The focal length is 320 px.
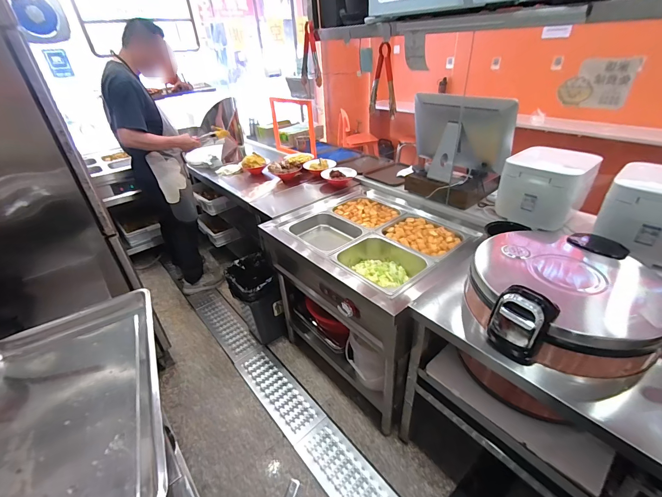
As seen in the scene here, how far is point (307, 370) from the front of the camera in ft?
5.634

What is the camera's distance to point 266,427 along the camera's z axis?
4.849ft

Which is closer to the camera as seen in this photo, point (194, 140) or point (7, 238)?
point (7, 238)

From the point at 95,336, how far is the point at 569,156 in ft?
5.863

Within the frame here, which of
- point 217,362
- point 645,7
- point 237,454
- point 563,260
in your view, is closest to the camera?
point 645,7

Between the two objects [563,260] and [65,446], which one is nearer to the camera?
[65,446]

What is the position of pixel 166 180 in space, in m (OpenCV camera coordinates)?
(-0.986, -0.405, 1.884)

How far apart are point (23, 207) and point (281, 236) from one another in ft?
3.026

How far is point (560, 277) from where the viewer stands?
3.425 ft

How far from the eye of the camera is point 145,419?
62.1 centimetres

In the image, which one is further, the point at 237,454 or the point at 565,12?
the point at 237,454

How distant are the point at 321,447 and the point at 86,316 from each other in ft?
3.488

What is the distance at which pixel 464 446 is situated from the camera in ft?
4.429

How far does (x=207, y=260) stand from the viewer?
8.857ft

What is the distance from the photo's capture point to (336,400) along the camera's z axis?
5.153ft

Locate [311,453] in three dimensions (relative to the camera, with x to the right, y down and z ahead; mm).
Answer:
(-86, 894, 1373)

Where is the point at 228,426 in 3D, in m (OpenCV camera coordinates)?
(-0.487, 0.848, 1.502)

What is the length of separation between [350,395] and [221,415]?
64.4 cm

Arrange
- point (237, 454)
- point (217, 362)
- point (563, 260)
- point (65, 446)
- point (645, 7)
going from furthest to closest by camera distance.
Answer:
point (217, 362)
point (237, 454)
point (563, 260)
point (645, 7)
point (65, 446)

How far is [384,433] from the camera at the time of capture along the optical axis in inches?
56.04

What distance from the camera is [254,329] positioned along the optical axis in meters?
1.946

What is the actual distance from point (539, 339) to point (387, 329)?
0.410m

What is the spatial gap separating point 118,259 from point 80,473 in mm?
1006
